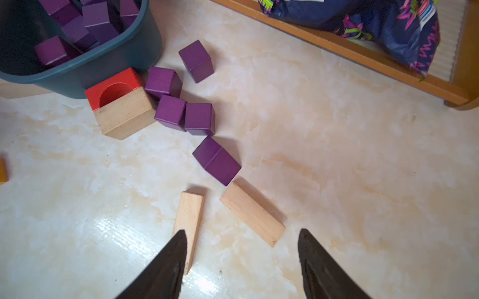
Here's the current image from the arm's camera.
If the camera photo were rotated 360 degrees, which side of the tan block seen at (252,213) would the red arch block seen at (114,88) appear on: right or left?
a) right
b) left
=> b
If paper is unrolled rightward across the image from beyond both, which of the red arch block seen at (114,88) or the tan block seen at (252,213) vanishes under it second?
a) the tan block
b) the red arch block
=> a
